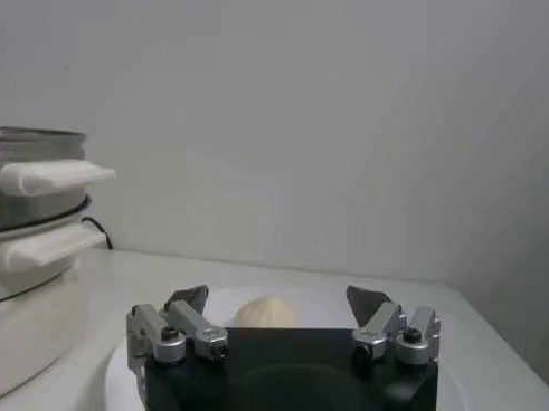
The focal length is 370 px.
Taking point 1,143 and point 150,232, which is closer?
point 1,143

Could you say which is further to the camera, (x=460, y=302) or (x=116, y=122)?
(x=116, y=122)

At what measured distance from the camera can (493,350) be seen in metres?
0.44

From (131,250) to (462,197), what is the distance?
57.4cm

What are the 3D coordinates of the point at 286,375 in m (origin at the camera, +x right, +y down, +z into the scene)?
(0.004, 0.062, 0.134)

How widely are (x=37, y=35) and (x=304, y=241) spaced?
596 mm

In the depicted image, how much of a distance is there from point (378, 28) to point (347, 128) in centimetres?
15.1

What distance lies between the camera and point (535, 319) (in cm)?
60.6

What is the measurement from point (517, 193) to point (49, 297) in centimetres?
63.3

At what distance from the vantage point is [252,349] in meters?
0.15

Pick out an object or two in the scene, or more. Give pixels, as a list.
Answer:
- baozi [267,313]

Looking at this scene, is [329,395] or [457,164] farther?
[457,164]

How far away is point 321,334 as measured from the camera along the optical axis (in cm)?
16.3

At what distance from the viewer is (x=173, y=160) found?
2.065 ft

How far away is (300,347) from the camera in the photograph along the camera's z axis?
0.15m

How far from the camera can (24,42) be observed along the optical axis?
635 mm

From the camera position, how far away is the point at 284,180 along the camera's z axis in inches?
23.96

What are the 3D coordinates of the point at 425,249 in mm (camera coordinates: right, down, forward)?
(245, 72, 603)
